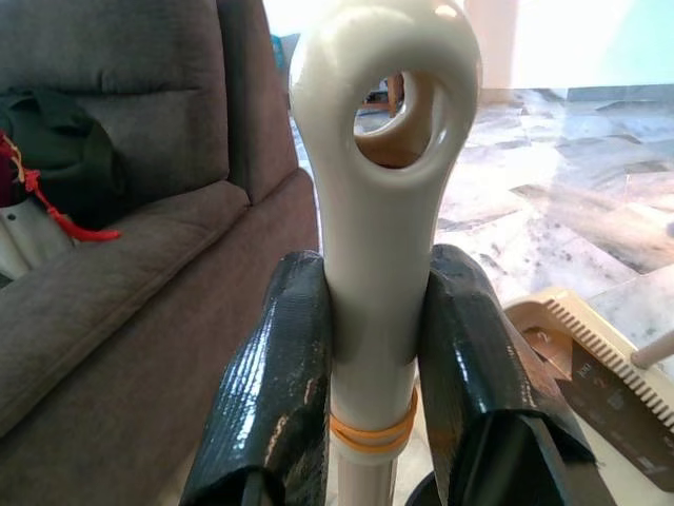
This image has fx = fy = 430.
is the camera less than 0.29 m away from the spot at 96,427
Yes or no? no
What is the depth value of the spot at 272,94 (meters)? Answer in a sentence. The spot at 272,94 has a depth from the camera of 0.884 m.
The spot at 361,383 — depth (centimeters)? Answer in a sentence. The distance between the lens and the spot at 361,383 is 9.1 cm.
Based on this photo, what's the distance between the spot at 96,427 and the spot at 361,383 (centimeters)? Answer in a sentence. The actual distance between the spot at 96,427 and the spot at 361,383 is close to 64.6 cm.
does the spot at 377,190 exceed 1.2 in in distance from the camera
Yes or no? yes
